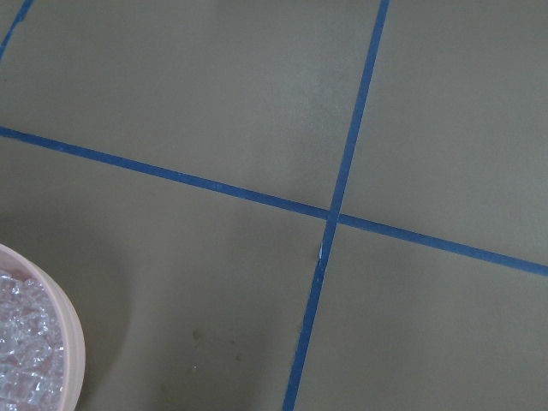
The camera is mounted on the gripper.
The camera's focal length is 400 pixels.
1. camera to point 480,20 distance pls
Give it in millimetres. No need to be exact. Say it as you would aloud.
Four hundred fifty-nine millimetres
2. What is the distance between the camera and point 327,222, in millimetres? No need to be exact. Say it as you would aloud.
Three hundred ninety-four millimetres
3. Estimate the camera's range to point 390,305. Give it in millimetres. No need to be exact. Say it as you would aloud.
Three hundred seventy-four millimetres
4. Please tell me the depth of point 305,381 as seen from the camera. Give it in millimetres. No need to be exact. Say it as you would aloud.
Three hundred fifty-five millimetres
